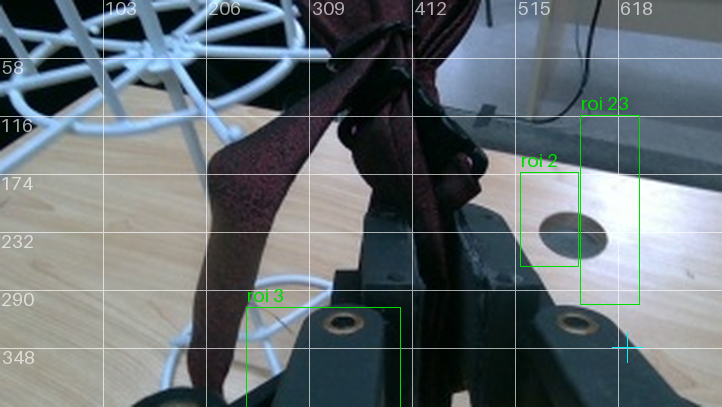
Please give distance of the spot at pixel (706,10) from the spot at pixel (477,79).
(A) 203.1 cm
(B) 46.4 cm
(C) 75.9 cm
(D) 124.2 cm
C

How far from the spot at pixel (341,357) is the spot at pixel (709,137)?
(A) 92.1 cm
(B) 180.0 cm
B

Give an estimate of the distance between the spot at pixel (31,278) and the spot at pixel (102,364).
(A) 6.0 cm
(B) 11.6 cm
B

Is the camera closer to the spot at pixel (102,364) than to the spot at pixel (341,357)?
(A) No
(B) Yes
A

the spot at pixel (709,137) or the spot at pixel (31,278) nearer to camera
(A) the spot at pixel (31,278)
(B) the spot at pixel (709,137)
A

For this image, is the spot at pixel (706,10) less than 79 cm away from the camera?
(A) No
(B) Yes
A

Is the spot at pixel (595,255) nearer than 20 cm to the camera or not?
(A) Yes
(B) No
B

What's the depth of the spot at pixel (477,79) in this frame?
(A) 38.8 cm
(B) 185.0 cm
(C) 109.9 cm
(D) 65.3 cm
B

